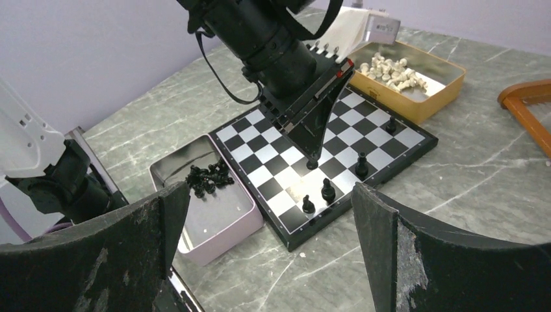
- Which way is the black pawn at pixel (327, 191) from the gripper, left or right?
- Right, as far as I can tell.
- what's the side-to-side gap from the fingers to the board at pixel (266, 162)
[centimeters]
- It's 1.8 centimeters left.
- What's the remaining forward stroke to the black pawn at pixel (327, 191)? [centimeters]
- Something like 13.5 centimeters.
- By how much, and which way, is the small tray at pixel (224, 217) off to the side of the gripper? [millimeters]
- 81 millimeters left, roughly.
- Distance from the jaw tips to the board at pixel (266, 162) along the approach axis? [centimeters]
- 20.8 centimeters ahead.
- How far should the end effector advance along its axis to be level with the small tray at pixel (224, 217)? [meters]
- Close to 0.123 meters.
